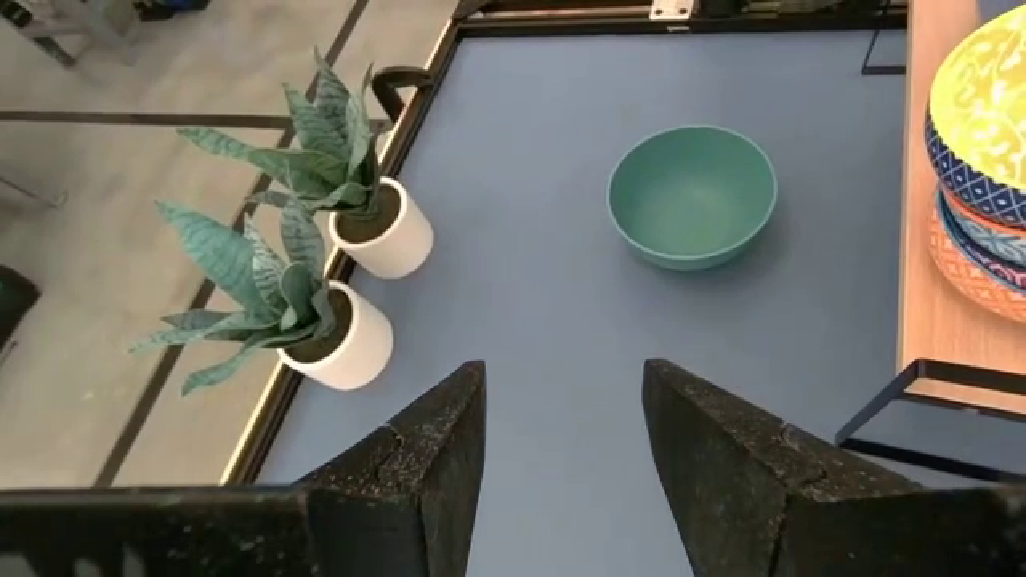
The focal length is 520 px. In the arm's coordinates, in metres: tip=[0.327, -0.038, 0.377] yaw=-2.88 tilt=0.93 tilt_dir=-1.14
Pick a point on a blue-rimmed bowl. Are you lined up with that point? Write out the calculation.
Blue-rimmed bowl: at (991, 265)
Going straight down, the gripper lands at: (635, 557)
Offset right in the picture ≈ 0.193 m
Offset up in the picture ≈ 0.104 m
Picture right, in the arm's axes = (cos(yaw), sin(yaw)) = (cos(-2.88), sin(-2.88)) = (-0.966, -0.259)
Picture up, in the arm's axes = (-sin(yaw), cos(yaw)) = (0.259, -0.966)
Move = offset right * picture right + offset up * picture up = 0.193 * (-0.966, -0.259) + 0.104 * (0.259, -0.966) = (-0.160, -0.150) m
Target = tip + move = (0.327, -0.038) + (-0.160, -0.150) = (0.167, -0.188) m
Distance to move = sqrt((-0.160)^2 + (-0.150)^2) = 0.219 m
Lined up (within 0.02 m)? 0.219 >= 0.02, so no
